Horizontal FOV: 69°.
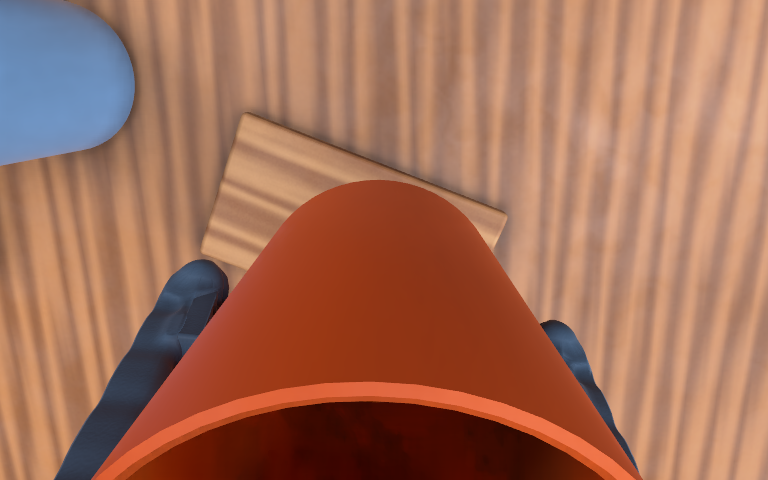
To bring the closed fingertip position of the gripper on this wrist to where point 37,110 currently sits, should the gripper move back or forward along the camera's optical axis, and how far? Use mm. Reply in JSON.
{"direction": "forward", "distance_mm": 141}

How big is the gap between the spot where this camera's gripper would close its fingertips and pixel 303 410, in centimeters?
3.7

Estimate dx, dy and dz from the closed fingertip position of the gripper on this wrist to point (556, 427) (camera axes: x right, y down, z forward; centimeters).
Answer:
(2.3, -0.9, -10.9)

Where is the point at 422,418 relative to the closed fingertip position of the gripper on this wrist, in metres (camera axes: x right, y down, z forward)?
(0.016, 0.030, 0.017)

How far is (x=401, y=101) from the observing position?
42.8 centimetres

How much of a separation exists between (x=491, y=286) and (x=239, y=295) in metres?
0.05

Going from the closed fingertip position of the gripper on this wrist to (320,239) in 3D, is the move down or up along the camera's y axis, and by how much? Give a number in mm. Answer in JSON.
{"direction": "up", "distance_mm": 31}

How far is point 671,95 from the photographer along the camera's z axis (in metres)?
0.42

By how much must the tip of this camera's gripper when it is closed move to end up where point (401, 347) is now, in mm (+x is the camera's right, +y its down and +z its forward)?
(5, -17, -103)

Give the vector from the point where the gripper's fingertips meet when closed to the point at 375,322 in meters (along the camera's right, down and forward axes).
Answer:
(0.002, -0.019, -0.096)

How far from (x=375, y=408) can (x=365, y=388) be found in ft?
0.48

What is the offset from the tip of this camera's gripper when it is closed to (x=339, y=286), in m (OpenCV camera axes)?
(-0.004, -0.023, -0.082)

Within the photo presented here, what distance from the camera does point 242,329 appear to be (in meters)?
0.09

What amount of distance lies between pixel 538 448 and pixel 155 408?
9.6 centimetres

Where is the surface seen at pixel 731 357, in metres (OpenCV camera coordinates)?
(0.297, 0.100, 0.476)

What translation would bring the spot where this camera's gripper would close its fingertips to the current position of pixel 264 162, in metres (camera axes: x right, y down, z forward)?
(-0.088, -0.090, 0.253)

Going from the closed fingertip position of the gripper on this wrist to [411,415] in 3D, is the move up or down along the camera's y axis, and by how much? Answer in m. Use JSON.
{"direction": "down", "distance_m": 0.030}

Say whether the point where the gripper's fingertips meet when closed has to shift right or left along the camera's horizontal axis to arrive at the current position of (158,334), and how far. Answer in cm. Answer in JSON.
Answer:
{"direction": "left", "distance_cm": 5.0}

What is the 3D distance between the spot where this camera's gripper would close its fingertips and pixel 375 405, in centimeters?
4.1

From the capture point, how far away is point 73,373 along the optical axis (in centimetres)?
49.7
